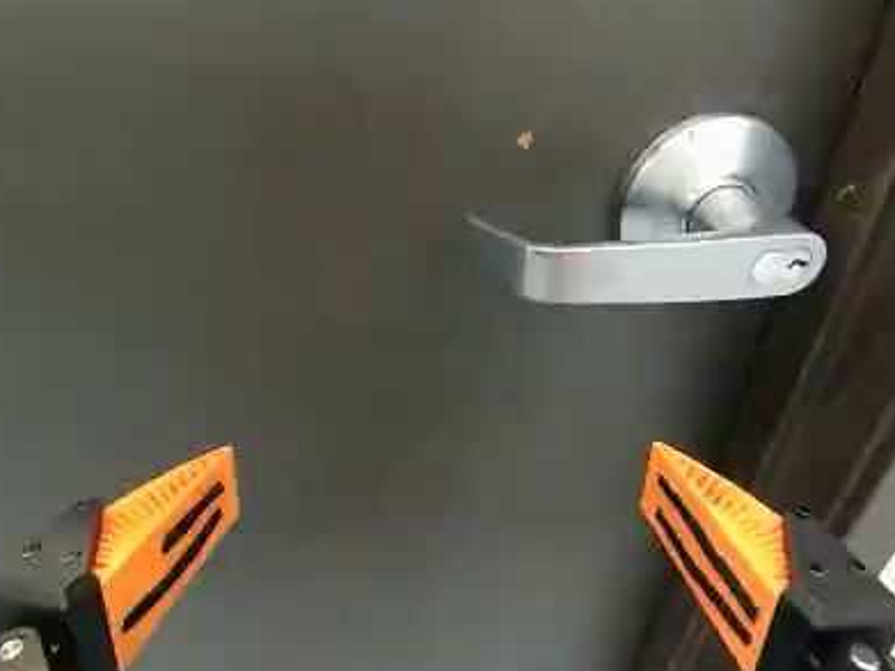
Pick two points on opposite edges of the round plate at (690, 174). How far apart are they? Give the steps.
Real span ≈ 8.2 cm
Opposite edges: (623, 188), (794, 155)
Span in the image = √((794 - 623)² + (188 - 155)²) = 174 px
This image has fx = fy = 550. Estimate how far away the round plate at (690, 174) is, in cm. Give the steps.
Distance = focal length · real span / span in the image = 550 · 8.2 / 174 = 25.9 cm
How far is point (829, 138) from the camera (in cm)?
26.1
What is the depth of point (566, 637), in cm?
46.1
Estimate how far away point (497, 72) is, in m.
0.234
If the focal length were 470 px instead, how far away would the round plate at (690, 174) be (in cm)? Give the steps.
Distance = focal length · real span / span in the image = 470 · 8.2 / 174 = 22.1 cm
